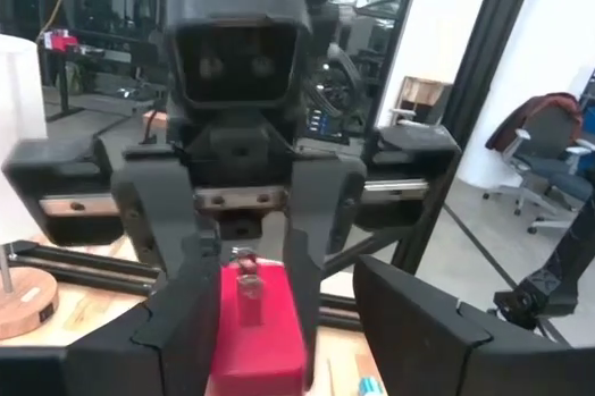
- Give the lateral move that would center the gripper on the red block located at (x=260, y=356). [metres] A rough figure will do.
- Left by 0.01 meters
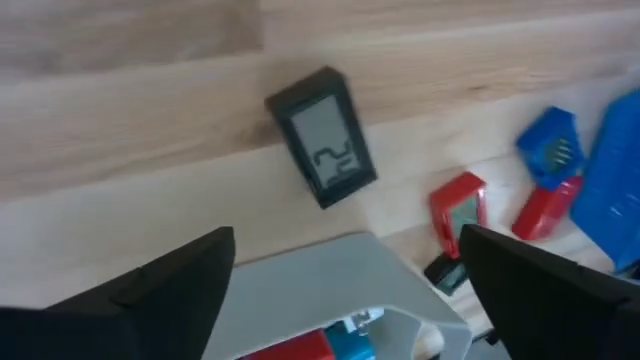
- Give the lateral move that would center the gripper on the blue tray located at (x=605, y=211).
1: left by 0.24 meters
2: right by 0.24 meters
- 2: right by 0.24 meters
